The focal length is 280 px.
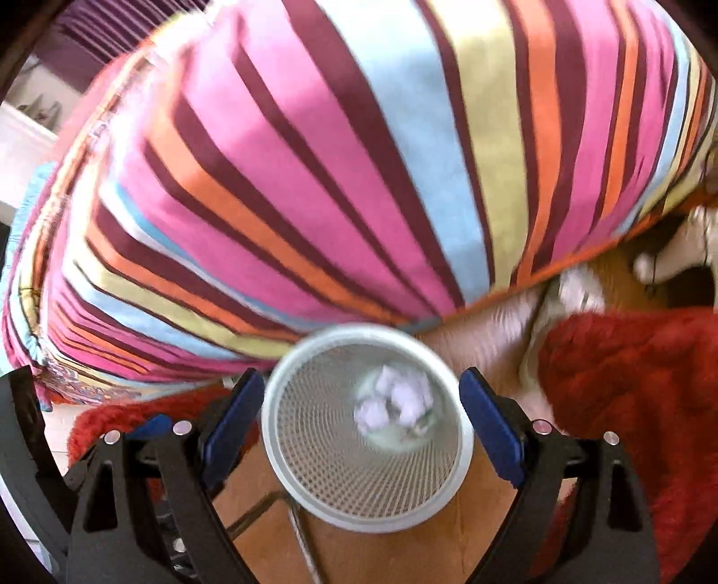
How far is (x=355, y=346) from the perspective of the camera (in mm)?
363

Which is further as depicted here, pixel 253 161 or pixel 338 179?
pixel 338 179

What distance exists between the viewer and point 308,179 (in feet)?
0.393

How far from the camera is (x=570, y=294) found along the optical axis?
1.109 ft

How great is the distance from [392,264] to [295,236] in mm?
74

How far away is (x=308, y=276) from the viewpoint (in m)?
0.187

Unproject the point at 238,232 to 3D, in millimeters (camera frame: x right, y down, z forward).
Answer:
(-69, -35, 138)

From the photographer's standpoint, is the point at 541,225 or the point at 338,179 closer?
the point at 338,179

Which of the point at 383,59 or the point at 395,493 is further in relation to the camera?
the point at 395,493

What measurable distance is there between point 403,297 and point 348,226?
0.112 metres

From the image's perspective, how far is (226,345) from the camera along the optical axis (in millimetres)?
257

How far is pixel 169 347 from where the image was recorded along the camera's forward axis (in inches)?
9.51

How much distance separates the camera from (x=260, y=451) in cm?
55.4

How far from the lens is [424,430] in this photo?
0.414 m

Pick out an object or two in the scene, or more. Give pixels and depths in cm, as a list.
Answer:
- small white scrap (579, 288): 33.9 cm
- paper balls (395, 404): 40.7 cm

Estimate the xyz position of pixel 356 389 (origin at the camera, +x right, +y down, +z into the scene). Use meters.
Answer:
(-0.012, 0.170, 0.482)

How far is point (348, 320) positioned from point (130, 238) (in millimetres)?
216

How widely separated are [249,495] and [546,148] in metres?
0.841
